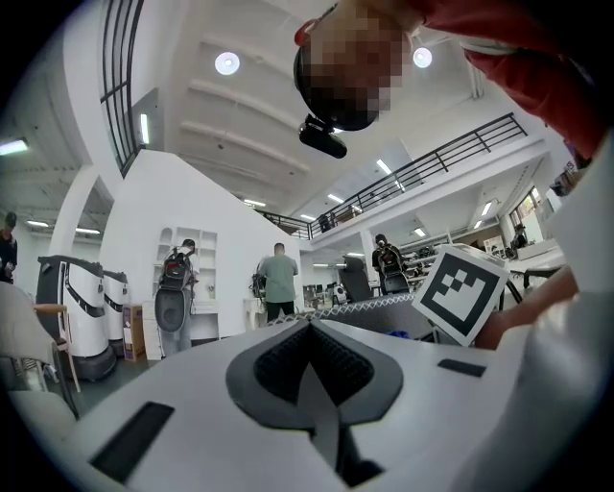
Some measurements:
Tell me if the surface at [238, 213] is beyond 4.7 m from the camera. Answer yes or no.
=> No
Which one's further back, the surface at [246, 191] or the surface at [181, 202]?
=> The surface at [246, 191]
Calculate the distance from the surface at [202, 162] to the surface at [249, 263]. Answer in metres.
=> Roughly 4.99 m
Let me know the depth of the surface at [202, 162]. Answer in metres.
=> Roughly 4.42 m
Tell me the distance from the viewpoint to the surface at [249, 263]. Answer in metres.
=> Roughly 2.54 m
